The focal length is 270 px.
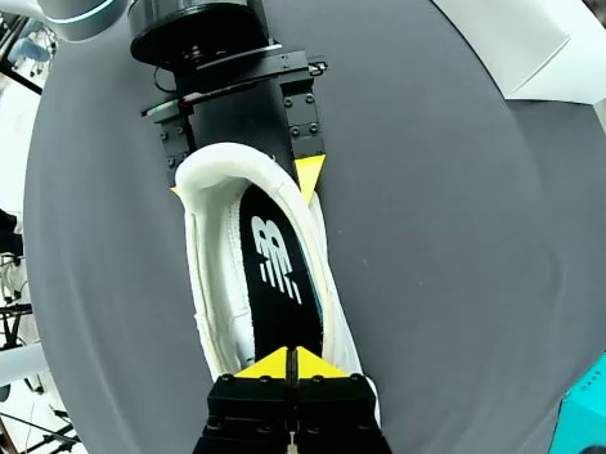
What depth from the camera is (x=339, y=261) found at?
0.707ft

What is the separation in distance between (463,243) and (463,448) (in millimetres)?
230

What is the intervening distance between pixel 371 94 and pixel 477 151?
0.393ft

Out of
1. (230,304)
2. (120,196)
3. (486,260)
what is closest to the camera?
(230,304)

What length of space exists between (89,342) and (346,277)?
0.29m

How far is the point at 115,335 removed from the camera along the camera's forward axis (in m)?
0.21

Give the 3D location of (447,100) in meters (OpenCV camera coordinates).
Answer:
(0.149, -0.134, 0.231)

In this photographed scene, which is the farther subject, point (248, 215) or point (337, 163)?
point (337, 163)

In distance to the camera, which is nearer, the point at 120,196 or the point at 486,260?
the point at 486,260

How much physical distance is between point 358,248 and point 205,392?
0.627 feet

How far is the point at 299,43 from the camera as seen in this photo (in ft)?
0.81

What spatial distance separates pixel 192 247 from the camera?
0.452 ft

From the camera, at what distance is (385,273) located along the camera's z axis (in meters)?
0.21

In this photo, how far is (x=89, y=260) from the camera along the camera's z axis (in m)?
0.23

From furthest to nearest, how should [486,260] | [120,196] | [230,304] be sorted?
[120,196] > [486,260] > [230,304]

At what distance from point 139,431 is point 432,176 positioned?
0.41 m

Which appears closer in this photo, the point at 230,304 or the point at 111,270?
the point at 230,304

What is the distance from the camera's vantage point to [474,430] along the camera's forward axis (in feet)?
0.60

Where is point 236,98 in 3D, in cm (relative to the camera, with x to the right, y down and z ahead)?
(-6.4, -12.8, 24.0)

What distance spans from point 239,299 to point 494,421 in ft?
1.00

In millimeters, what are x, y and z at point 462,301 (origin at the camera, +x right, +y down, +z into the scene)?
(144, 64, 205)

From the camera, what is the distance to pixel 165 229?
22.6 centimetres

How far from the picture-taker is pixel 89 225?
23.2cm
